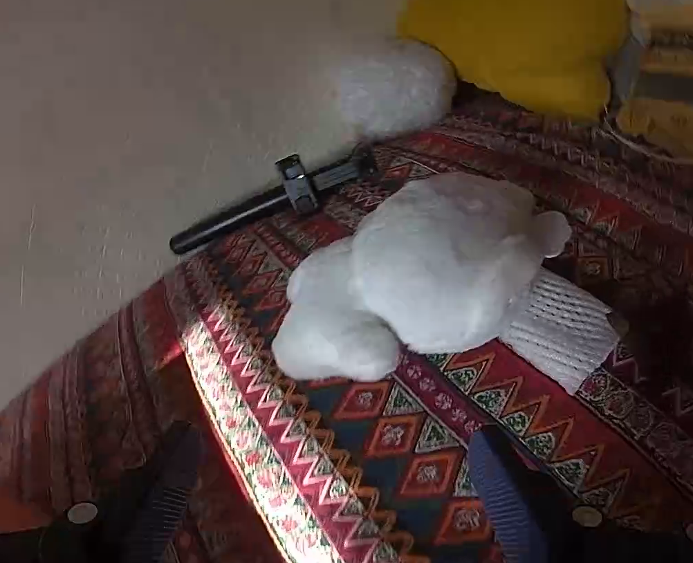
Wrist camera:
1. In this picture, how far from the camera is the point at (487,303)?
The depth of the point at (487,303) is 8.7 inches.
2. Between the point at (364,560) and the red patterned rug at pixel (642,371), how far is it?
The point at (364,560) lies at a distance from the red patterned rug at pixel (642,371) of about 8.6 inches.
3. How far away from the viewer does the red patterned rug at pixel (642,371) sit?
The photo places the red patterned rug at pixel (642,371) at a depth of 9.2 inches.
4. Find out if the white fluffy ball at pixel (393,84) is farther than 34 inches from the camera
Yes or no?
no
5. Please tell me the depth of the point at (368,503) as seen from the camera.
The range from the camera to the point at (368,503) is 9.5 inches.
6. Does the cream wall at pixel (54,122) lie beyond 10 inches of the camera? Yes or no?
yes
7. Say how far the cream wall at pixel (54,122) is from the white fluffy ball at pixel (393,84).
The distance from the cream wall at pixel (54,122) to the white fluffy ball at pixel (393,84) is 18.7 inches.
